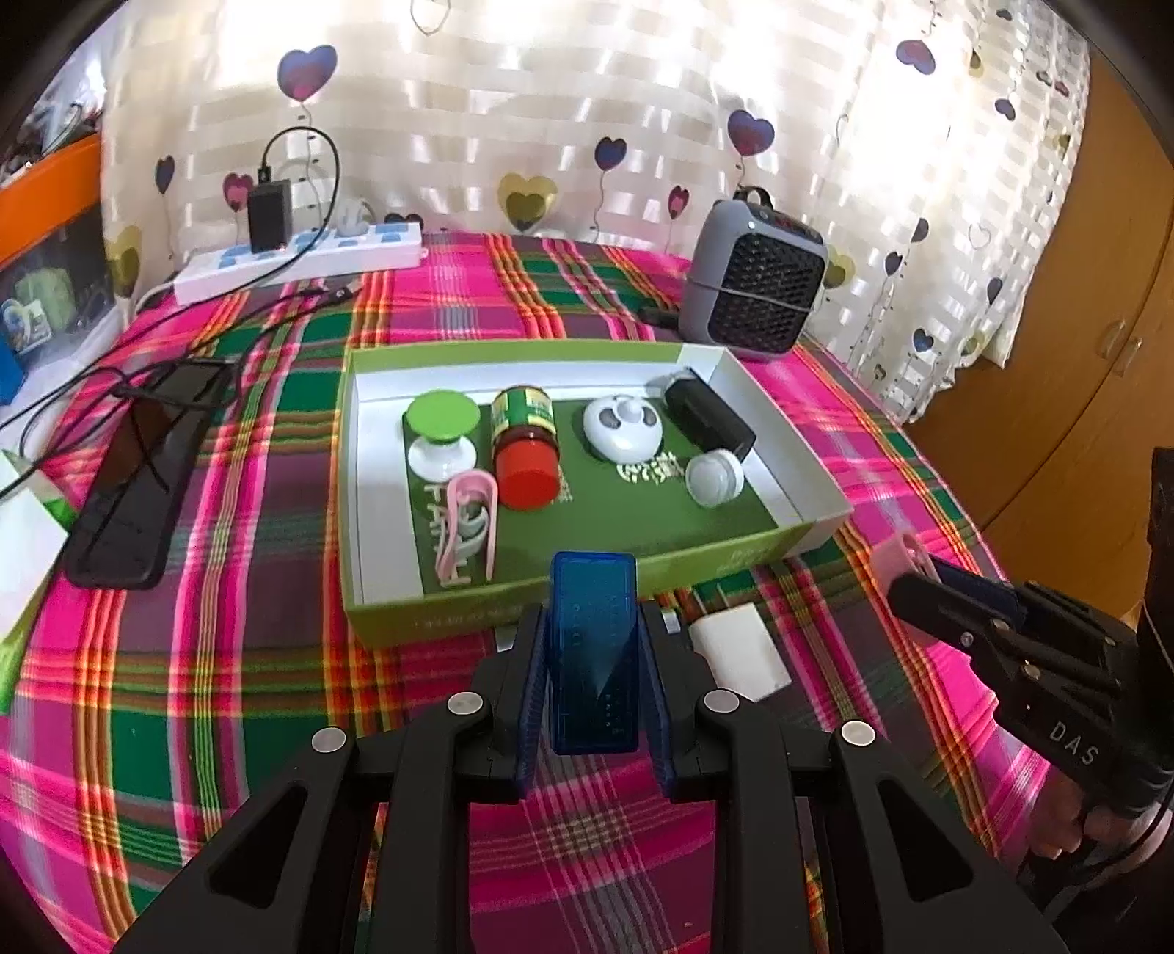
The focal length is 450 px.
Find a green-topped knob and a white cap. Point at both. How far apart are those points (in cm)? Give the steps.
Green-topped knob: at (441, 434), depth ≈ 18.4 cm
White cap: at (714, 478), depth ≈ 22.0 cm
Difference in the image plane ≈ 12.7 cm
Depth difference = 22.0 − 18.4 = 3.6 cm
Straight-line distance = √(difference in the image plane² + depth difference²) = √(12.7² + 3.6²) = 13.2 cm
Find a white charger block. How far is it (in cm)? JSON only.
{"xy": [734, 654], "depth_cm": 16.1}
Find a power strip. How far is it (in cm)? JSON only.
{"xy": [307, 266], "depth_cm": 30.7}
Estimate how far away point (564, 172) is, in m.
0.413
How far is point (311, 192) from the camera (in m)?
0.334
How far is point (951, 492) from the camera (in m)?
0.330
